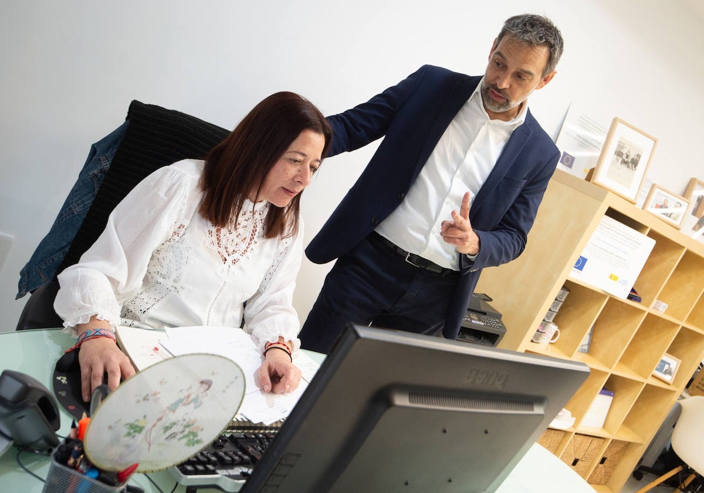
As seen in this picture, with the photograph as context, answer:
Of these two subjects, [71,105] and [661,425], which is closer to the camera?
[71,105]

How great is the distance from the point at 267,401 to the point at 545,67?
4.53 ft

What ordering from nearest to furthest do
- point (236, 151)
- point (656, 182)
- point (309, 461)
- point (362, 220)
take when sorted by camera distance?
point (309, 461) → point (236, 151) → point (362, 220) → point (656, 182)

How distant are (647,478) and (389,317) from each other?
3478mm

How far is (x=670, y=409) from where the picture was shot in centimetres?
415

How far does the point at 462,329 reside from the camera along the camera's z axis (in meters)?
2.73

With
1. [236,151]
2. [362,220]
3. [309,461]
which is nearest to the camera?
[309,461]

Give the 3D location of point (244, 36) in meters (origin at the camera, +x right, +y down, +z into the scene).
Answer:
(-0.42, -0.83, 2.31)

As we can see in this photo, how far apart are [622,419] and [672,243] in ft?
3.84

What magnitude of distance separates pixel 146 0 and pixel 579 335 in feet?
9.12

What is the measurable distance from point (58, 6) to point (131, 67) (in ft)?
0.99

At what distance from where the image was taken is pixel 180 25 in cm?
220

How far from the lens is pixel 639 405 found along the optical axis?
402cm

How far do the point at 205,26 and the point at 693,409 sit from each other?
139 inches

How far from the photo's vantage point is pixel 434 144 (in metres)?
2.00

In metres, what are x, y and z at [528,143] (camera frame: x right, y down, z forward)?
(0.62, -0.36, 2.05)

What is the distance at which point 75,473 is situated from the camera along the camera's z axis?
598mm

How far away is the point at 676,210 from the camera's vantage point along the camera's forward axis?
3756 millimetres

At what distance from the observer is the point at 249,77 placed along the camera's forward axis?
236 centimetres

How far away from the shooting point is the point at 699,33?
371 cm

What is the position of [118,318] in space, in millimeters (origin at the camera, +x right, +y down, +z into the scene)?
(-459, 142, 1147)

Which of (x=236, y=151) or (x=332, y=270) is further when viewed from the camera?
(x=332, y=270)

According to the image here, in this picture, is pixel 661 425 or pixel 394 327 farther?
pixel 661 425
